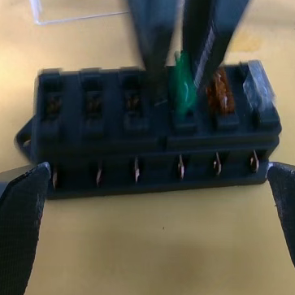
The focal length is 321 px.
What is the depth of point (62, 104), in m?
0.133
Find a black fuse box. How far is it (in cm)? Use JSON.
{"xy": [153, 137], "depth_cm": 12.3}
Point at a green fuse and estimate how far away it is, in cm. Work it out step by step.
Location: (185, 90)
Opposite edges: (185, 53), (185, 114)
Apparent span = 114 - 53 = 61 px
Real span ~ 2.3 cm
Depth = focal length * real span / apparent span = 321 * 2.3 / 61 = 12.1 cm
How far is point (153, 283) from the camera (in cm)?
12.2
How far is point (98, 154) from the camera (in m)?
0.126
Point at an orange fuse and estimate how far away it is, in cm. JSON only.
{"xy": [219, 92], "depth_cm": 12.9}
